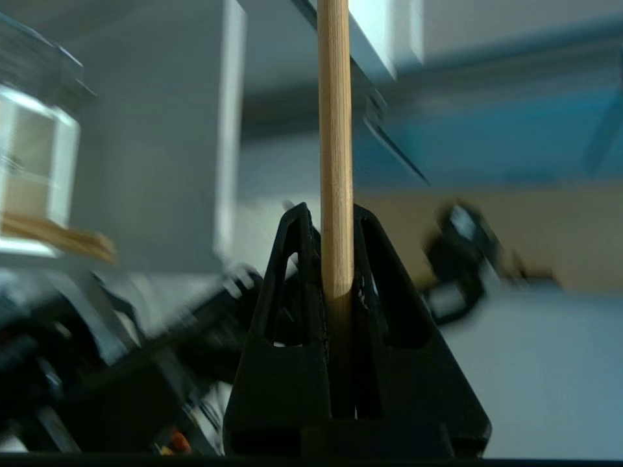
Between the spot at <61, 155> and the spot at <31, 339>, the one that lies farther from the camera is the spot at <31, 339>.
The spot at <218, 101> is at a depth of 41.5 cm.
The picture puts the spot at <100, 425> at a depth of 44.9 cm.
Measured from the camera, the spot at <71, 398> is 46.3 cm away.
The estimated distance from the spot at <31, 339> to the spot at <218, 101> is 59.7 cm.
The camera is separated from the spot at <40, 220> by 45.7 cm.
Seen from the camera, the spot at <69, 285> lies at a depth of 78.8 cm.
Taking depth into account, the spot at <71, 398> and the spot at <69, 285> are 38.9 cm apart.
